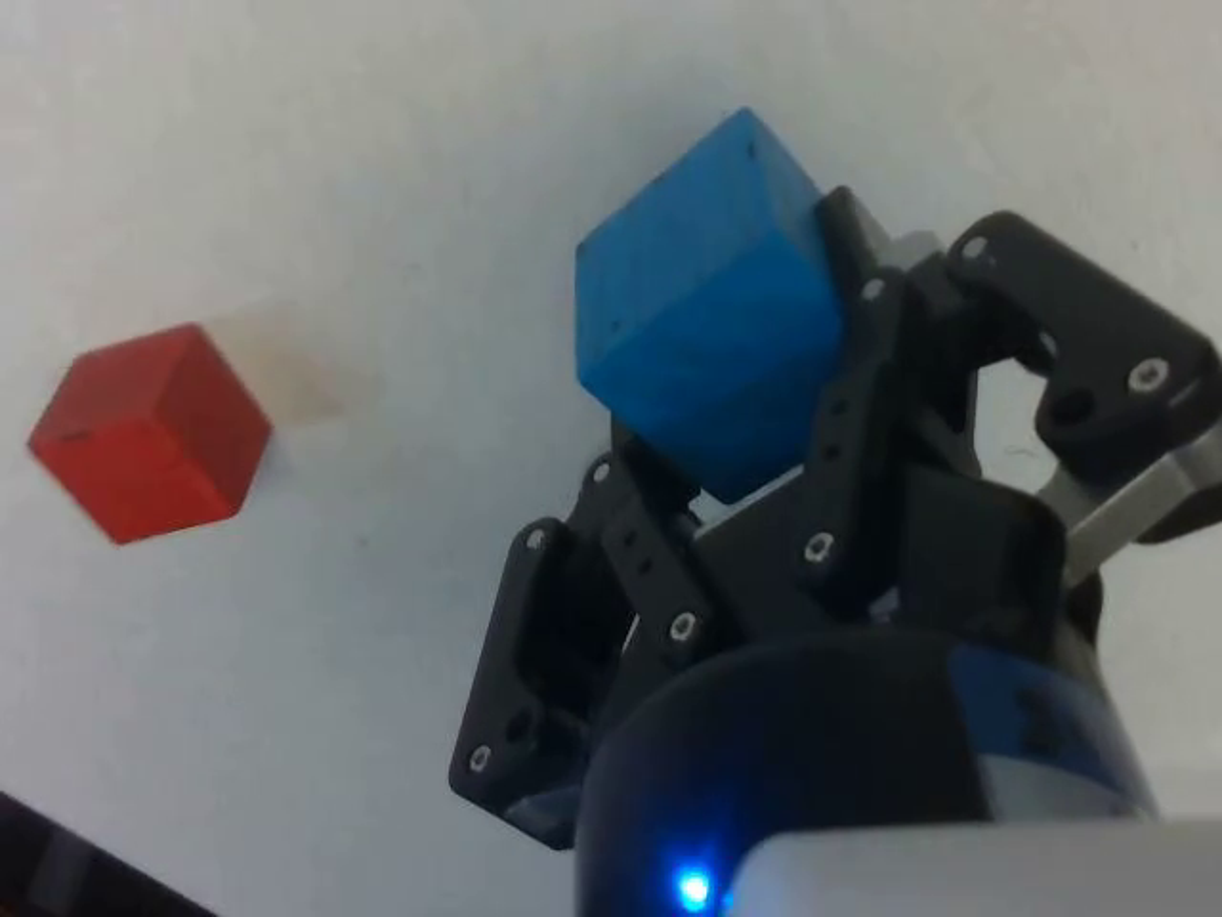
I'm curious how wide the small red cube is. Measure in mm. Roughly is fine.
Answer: 69 millimetres
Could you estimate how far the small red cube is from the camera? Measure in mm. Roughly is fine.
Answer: 371 millimetres
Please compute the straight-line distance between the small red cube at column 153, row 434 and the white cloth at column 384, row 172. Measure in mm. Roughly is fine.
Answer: 111 millimetres
